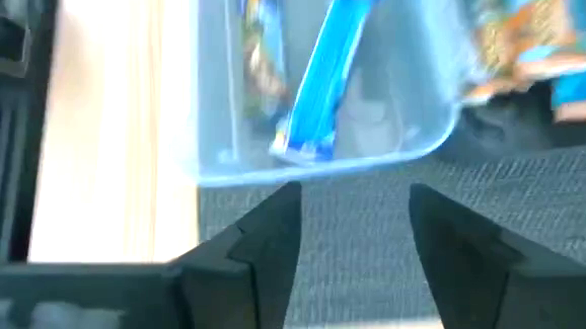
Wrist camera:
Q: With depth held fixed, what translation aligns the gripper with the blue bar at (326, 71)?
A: Left by 0.010 m, then up by 0.028 m.
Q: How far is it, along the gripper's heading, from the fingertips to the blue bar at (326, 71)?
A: Approx. 0.117 m.
